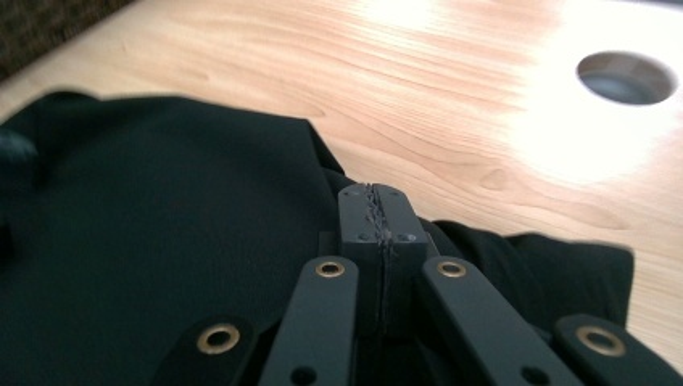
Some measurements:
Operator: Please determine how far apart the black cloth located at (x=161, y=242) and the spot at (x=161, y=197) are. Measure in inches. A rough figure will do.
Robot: 1
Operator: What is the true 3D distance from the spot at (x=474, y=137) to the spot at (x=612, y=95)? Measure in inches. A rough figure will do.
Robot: 3
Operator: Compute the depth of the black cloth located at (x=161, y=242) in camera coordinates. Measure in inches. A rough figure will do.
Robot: 6
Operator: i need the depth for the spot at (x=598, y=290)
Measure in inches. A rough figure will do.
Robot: 5
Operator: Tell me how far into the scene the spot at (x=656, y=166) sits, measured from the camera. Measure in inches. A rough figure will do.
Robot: 7
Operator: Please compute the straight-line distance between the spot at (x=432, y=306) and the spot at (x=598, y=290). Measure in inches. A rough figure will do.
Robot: 3
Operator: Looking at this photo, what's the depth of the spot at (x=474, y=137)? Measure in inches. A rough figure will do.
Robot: 8
